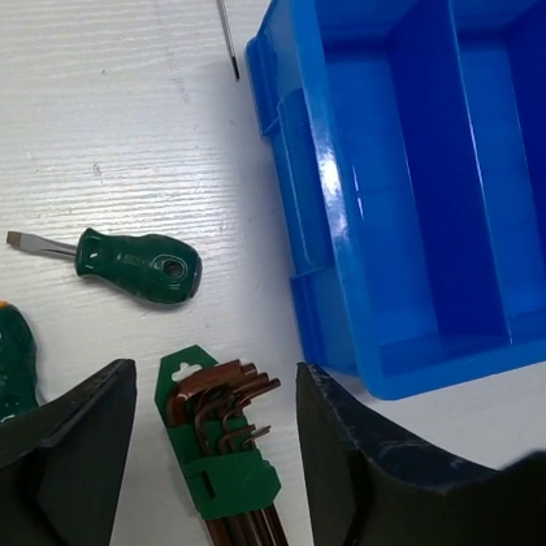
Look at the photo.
Question: To slip past the green stubby screwdriver at x=156, y=267 without contact, should the gripper travel along the left or right part of the frame?
Answer: right

Question: Is more or less of the blue four-compartment tray at x=466, y=143 found on the photo's right half than on its left half?
Answer: more

